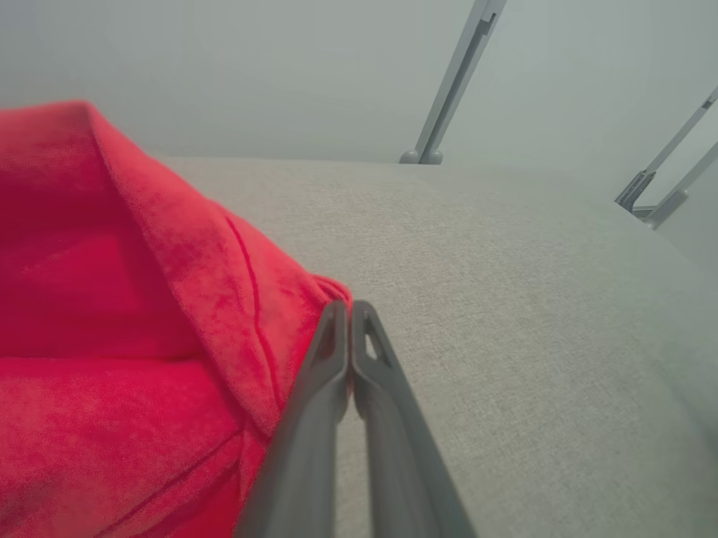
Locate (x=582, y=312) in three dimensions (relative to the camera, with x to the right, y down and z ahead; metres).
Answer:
(0.183, 0.036, 0.297)

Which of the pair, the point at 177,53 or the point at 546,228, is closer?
the point at 546,228

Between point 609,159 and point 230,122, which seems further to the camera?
point 609,159

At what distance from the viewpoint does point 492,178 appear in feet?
1.550

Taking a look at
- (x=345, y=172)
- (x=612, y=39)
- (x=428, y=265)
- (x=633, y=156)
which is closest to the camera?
(x=428, y=265)

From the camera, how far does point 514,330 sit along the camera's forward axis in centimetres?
25.3

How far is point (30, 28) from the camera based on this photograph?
41.2 centimetres

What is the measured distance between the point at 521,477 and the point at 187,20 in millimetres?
604

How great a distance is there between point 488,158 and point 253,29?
61.8 cm

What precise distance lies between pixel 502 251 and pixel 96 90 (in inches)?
21.69

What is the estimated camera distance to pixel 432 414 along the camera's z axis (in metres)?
0.187

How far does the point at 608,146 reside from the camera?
43.37 inches

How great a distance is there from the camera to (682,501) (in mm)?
202

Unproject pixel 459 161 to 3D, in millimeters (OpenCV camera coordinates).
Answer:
(240, -257, 887)

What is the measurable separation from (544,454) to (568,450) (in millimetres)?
19

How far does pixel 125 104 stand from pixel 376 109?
0.407 m

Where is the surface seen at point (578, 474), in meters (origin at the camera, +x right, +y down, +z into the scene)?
(0.118, 0.111, 0.189)

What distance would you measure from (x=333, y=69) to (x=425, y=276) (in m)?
0.479

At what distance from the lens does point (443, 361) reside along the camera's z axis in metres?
0.215

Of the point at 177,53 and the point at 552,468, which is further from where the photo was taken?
the point at 177,53

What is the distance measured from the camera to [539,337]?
0.840ft

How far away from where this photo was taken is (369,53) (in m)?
0.612

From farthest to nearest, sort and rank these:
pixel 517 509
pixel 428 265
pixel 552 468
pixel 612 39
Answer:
pixel 612 39 → pixel 428 265 → pixel 552 468 → pixel 517 509
